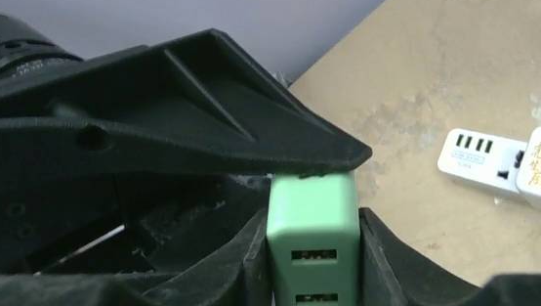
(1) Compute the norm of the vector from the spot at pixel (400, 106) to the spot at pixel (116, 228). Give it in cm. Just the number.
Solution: 42.0
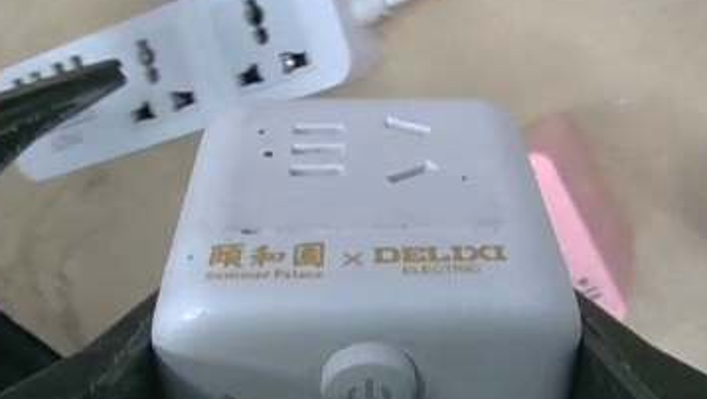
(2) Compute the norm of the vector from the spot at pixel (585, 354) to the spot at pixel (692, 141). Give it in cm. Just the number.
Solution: 20.8
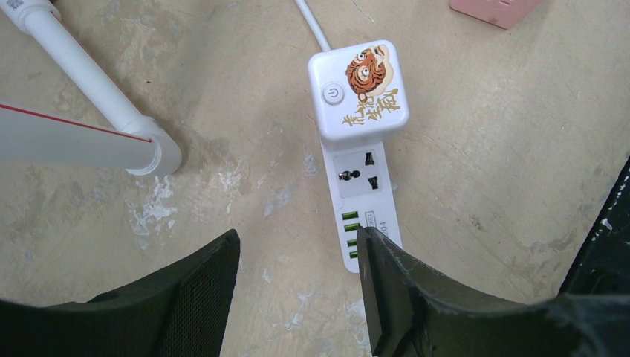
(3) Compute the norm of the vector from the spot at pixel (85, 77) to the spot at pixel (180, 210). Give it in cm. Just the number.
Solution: 13.3
